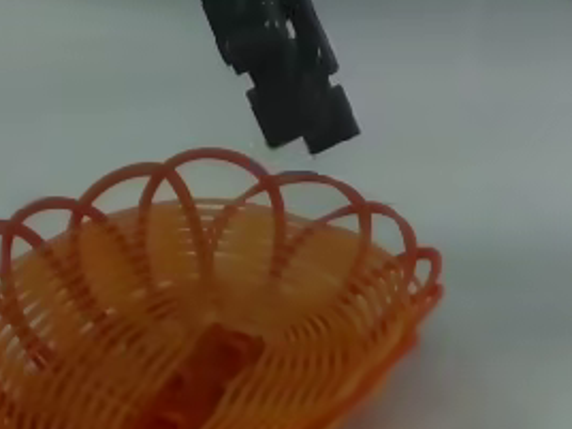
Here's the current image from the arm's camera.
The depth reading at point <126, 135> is 57.3 cm.
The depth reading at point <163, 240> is 40.7 cm.
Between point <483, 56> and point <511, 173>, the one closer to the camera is point <511, 173>.
